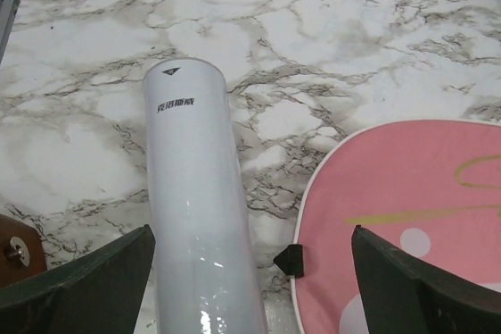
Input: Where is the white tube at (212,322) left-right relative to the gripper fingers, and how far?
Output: Left by 2.4 cm
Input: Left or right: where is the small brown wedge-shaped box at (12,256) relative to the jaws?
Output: Left
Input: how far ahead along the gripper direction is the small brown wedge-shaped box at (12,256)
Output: 2.8 cm
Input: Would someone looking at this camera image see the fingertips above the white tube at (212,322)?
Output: Yes
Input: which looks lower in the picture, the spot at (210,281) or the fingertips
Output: The spot at (210,281)
